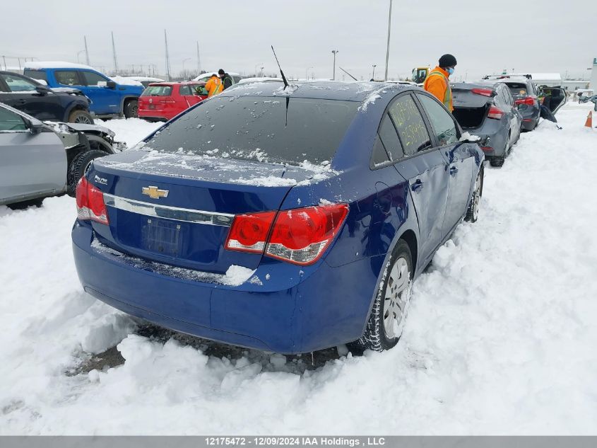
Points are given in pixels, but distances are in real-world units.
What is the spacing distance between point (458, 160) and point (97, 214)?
3117mm

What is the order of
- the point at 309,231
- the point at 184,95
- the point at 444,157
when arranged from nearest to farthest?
the point at 309,231 → the point at 444,157 → the point at 184,95

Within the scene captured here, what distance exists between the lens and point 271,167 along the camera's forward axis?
2.46m

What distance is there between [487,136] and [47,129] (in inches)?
281

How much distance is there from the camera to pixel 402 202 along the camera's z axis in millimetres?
2768

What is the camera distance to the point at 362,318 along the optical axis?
2480mm

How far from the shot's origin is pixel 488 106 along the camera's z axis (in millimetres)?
8477

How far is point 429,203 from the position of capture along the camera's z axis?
332 centimetres

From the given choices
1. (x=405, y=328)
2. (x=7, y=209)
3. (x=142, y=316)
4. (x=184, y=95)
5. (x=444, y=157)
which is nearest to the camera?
(x=142, y=316)

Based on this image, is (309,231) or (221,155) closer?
(309,231)

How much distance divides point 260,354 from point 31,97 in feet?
31.7

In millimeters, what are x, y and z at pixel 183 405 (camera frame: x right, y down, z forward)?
(-592, 930, 2324)

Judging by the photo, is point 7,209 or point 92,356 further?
point 7,209

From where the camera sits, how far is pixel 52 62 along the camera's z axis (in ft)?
48.1

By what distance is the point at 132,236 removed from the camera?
2459mm

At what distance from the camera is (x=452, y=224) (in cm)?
428

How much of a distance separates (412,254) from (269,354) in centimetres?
118

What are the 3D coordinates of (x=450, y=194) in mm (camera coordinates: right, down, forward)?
(1319, -258, 3924)

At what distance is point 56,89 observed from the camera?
1161 centimetres

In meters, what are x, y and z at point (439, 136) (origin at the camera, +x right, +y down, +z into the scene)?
(1.21, -0.75, 3.89)

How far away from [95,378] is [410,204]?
2.15 metres

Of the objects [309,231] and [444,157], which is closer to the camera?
[309,231]

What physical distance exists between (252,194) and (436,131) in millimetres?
2320
